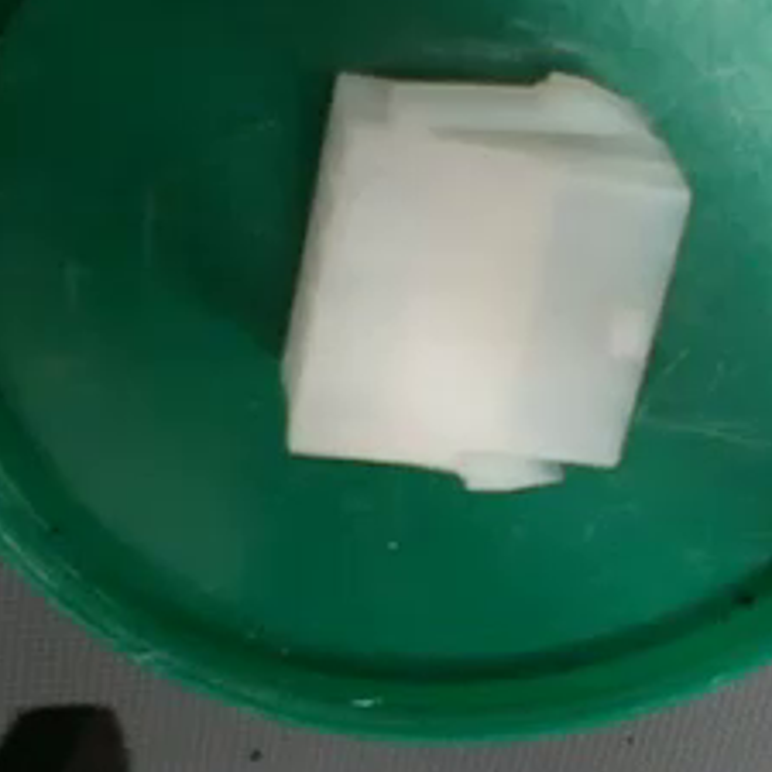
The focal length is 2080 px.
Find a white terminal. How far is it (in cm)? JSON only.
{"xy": [485, 279], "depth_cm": 14.9}
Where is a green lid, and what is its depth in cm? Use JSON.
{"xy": [73, 578], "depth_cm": 16.4}
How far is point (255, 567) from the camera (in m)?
0.168
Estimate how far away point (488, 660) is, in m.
0.175
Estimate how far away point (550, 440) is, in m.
0.156
